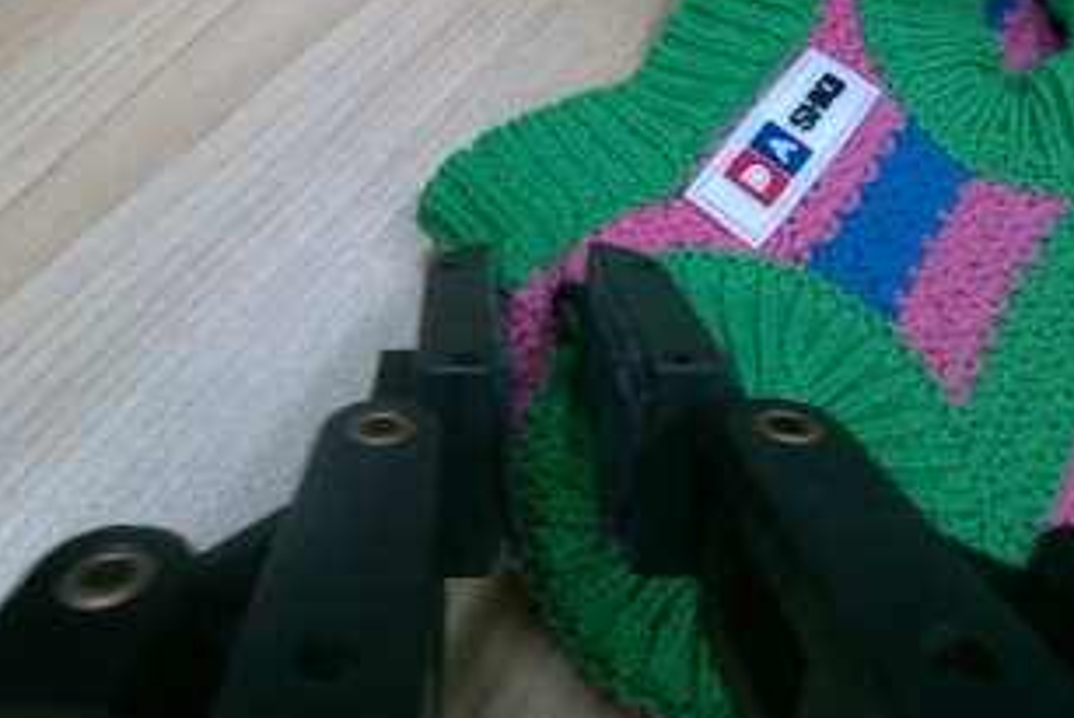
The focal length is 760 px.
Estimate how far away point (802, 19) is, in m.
0.132
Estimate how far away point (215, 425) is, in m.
0.108
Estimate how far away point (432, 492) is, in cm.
6.5
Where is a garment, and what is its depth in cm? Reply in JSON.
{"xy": [977, 299], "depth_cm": 11.5}
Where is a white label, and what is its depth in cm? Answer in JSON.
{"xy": [781, 145], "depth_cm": 12.3}
